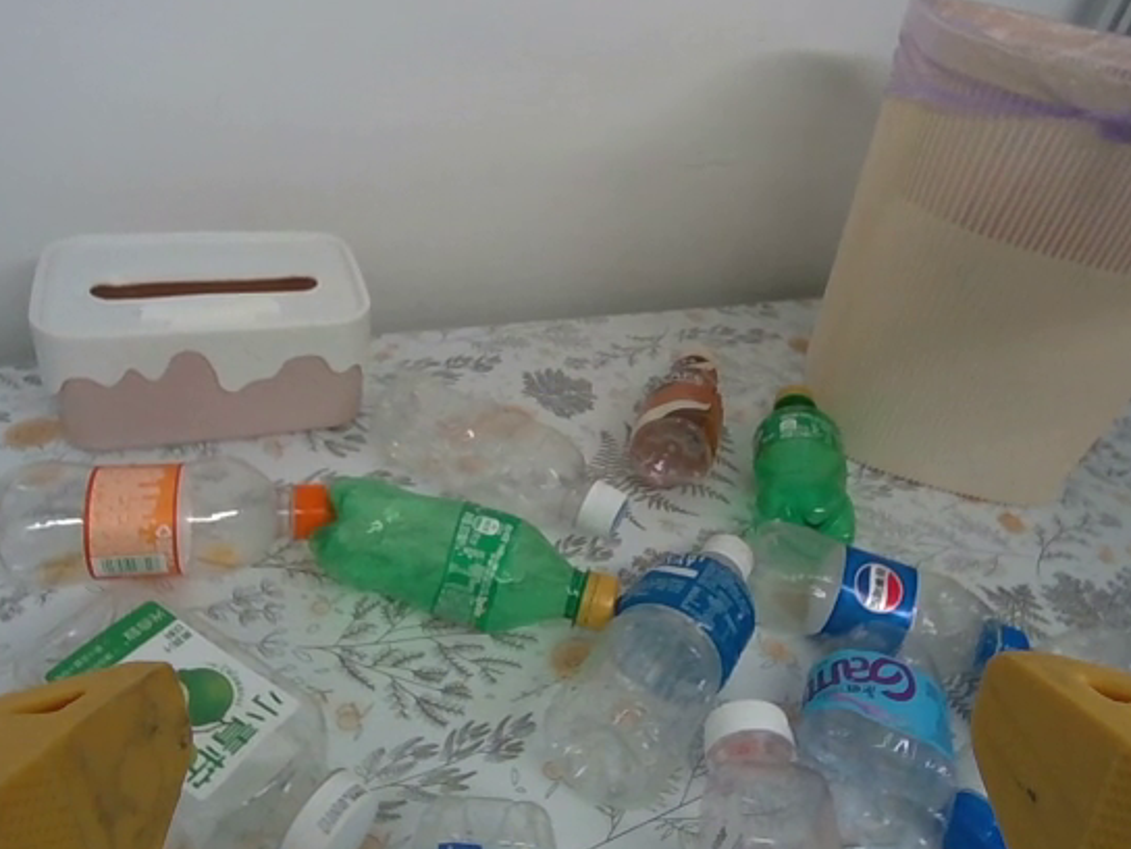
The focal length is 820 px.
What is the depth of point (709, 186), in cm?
77.7
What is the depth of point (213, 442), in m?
0.520
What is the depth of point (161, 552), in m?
0.403
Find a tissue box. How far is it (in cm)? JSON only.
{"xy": [198, 321], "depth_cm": 47.7}
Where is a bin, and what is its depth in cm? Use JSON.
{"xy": [1030, 290], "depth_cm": 51.0}
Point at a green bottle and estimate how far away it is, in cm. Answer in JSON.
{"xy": [452, 550], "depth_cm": 41.3}
